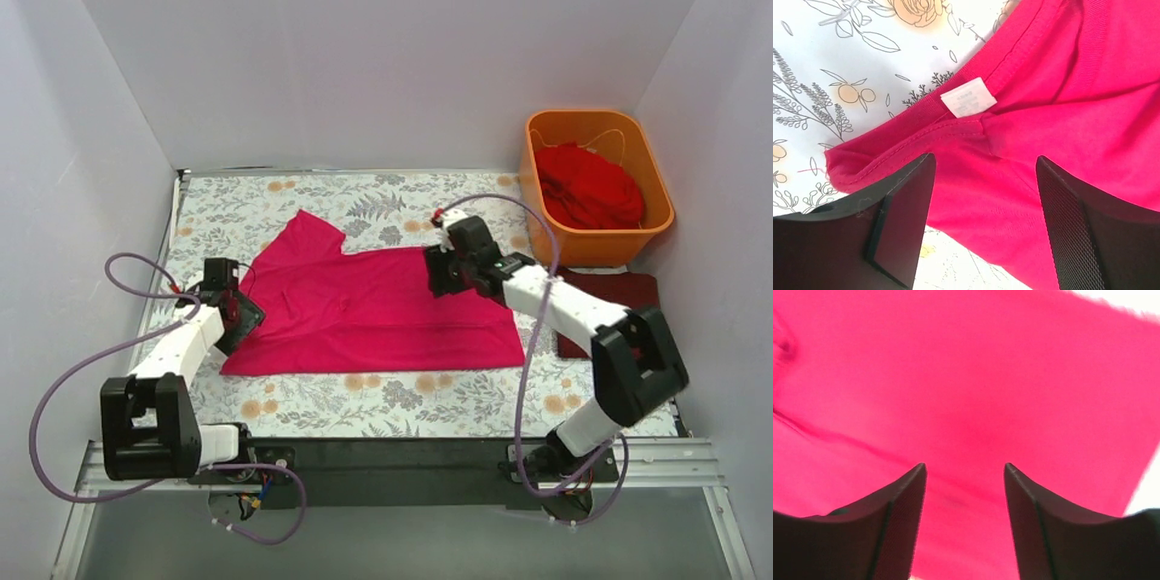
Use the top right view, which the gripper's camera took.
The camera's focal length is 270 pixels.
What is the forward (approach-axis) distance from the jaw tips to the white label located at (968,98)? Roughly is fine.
4cm
